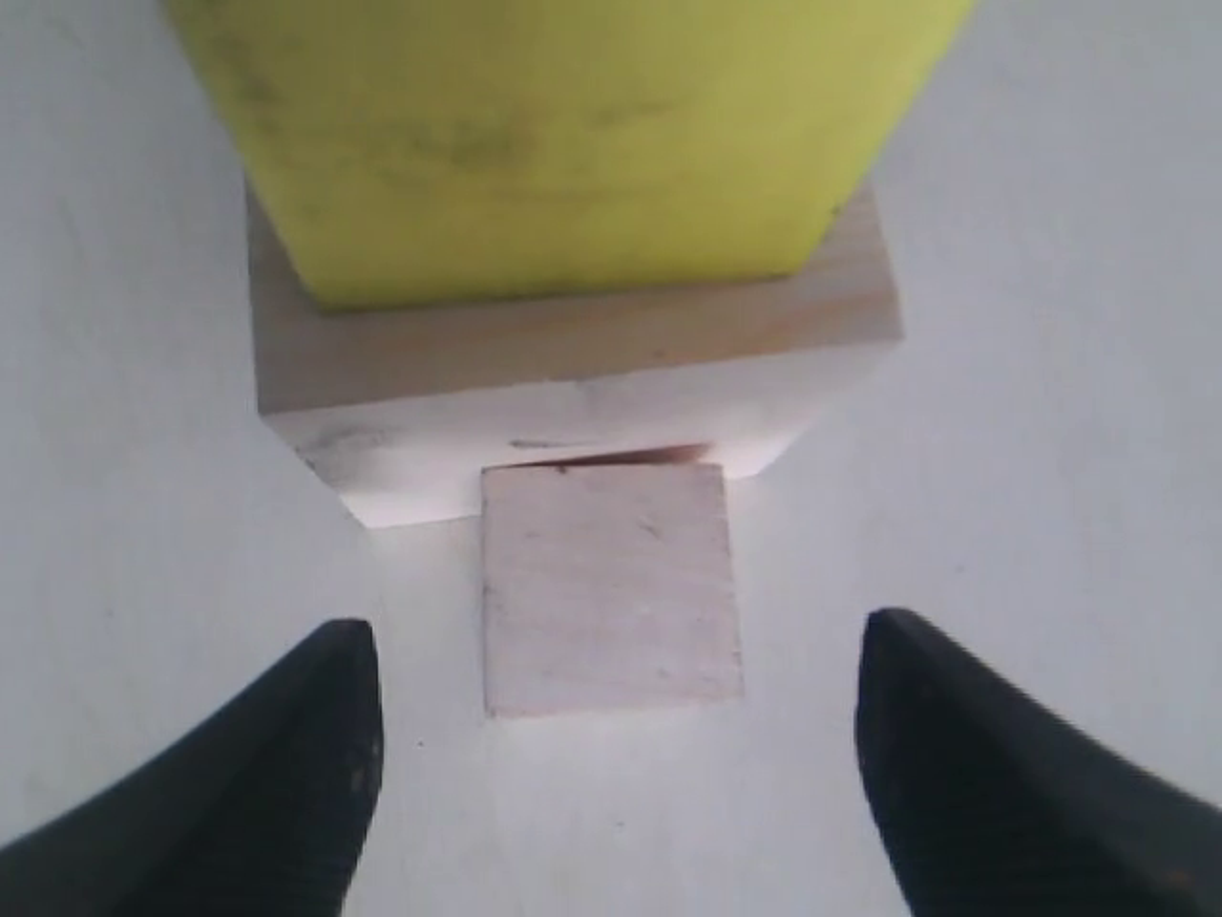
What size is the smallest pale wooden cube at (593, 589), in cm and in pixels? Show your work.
Real span ≈ 3.8 cm
Edge pixels: (485, 592), (731, 586)
Apparent span = sqrt((731 - 485)^2 + (592 - 586)^2) = 246 px
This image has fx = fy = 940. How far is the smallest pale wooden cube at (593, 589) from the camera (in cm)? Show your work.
Distance = focal length * real span / apparent span = 940 * 3.8 / 246 = 14.5 cm
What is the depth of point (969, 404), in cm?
20.4
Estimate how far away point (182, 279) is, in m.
0.199
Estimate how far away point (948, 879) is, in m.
0.095
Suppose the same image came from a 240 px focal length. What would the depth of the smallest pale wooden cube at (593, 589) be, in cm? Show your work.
Distance = focal length * real span / apparent span = 240 * 3.8 / 246 = 3.7 cm
